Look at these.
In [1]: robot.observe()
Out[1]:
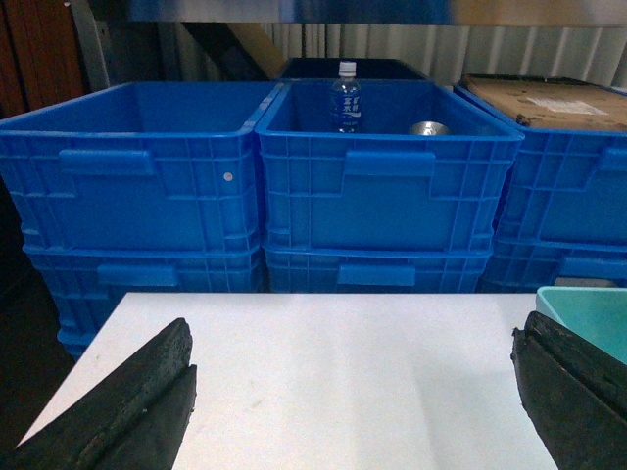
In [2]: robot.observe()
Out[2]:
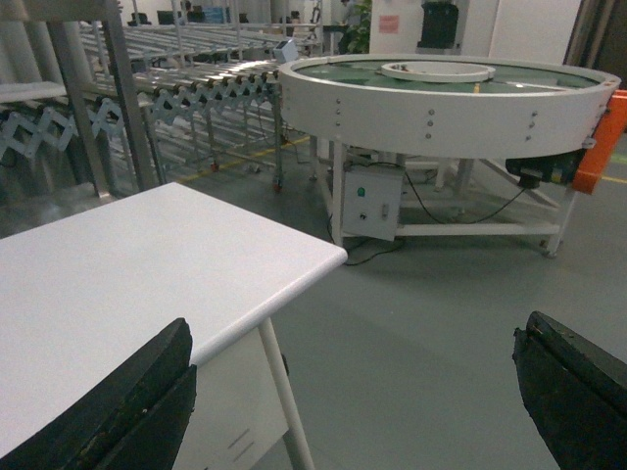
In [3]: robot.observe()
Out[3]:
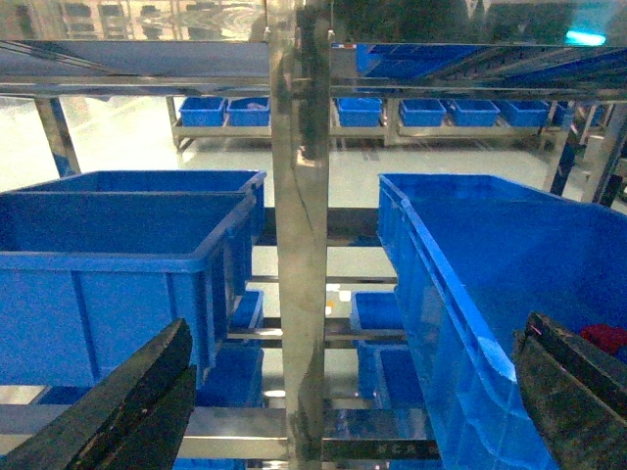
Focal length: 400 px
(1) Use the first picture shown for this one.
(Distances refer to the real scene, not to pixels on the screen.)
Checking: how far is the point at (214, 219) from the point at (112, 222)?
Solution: 13.0 centimetres
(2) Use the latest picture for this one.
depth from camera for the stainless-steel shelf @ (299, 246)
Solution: 29.1 centimetres
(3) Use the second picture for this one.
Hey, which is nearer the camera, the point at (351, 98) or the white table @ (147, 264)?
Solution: the white table @ (147, 264)
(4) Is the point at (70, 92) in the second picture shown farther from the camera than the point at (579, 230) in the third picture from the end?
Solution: yep
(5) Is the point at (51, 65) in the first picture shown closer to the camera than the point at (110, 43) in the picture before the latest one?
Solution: yep
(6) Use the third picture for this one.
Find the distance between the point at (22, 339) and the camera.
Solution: 44.8 centimetres
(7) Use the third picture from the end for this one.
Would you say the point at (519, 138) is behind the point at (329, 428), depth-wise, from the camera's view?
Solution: yep
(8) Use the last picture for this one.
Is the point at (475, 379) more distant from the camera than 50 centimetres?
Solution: nope
